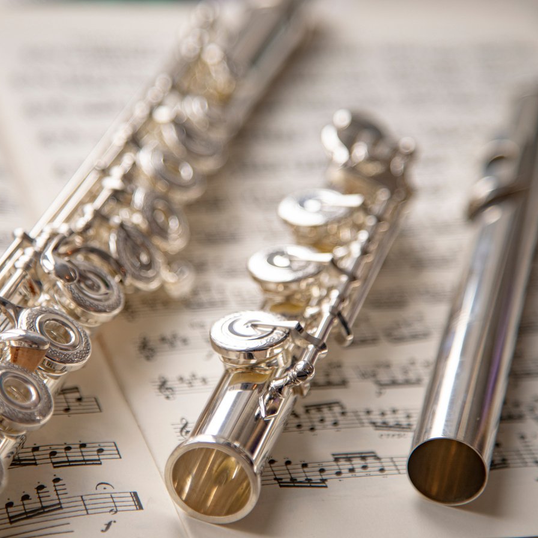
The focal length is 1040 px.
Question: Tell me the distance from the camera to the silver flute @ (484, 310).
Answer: 29 cm

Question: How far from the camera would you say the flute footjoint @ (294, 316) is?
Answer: 28 cm

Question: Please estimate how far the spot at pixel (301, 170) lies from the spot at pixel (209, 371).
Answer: 12 cm

